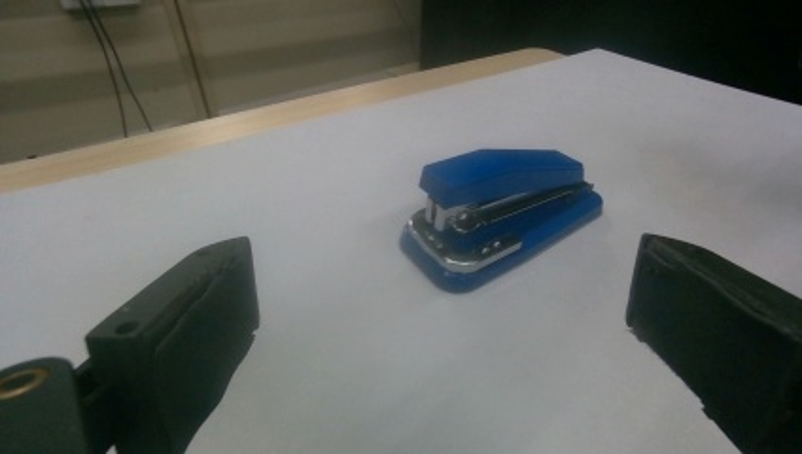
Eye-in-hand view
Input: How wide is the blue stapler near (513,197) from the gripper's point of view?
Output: 6.8 centimetres
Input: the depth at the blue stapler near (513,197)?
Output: 23.2 centimetres
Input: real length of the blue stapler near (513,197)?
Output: 11.6 centimetres
